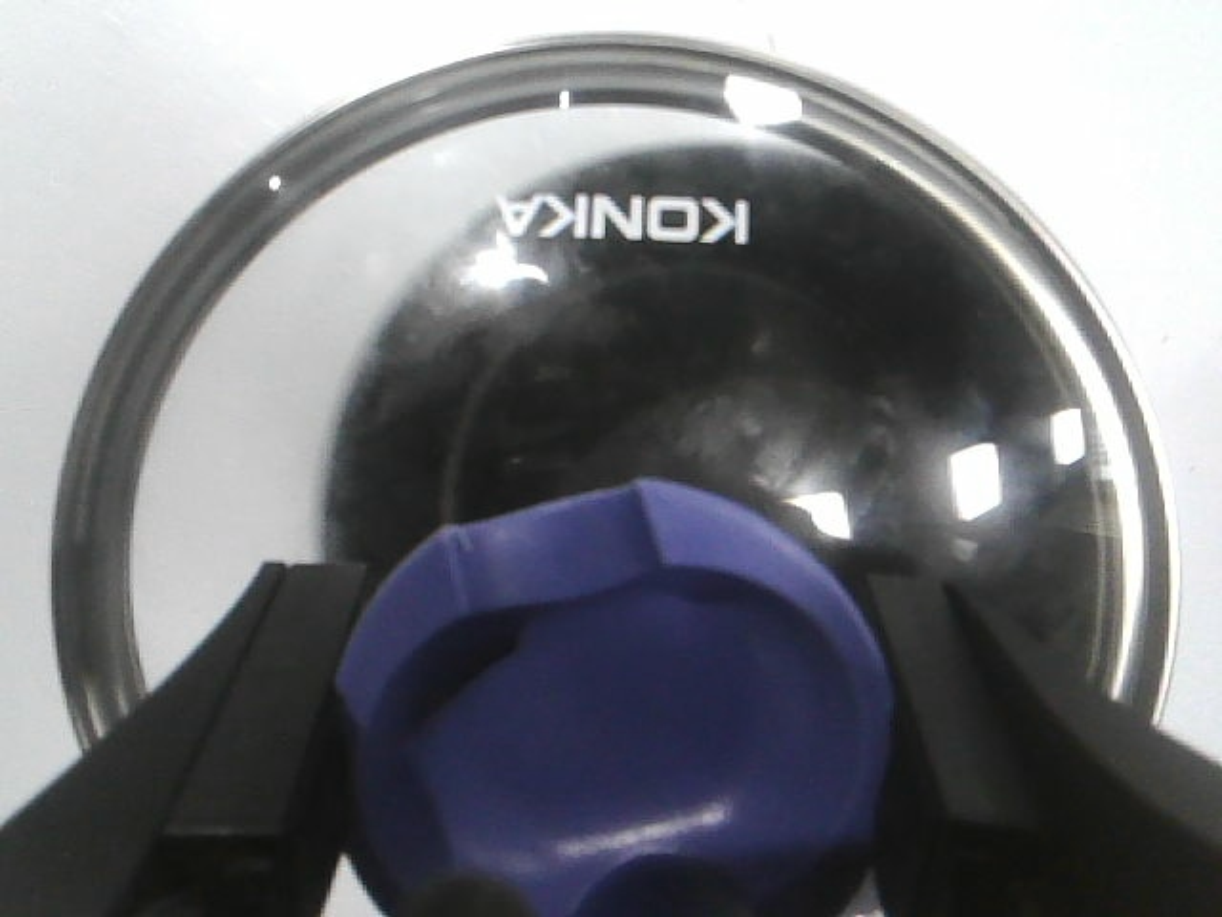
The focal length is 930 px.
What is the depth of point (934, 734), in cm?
8.6
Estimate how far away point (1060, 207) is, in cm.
28.3
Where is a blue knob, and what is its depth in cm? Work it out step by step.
Location: (600, 686)
Edges: (348, 718), (885, 676)
Apparent span = sqrt((885 - 348)**2 + (718 - 676)**2) = 539 px
Physical span ~ 5.0 cm
Distance = focal length * physical span / apparent span = 930 * 5.0 / 539 = 8.6 cm
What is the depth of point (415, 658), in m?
0.084
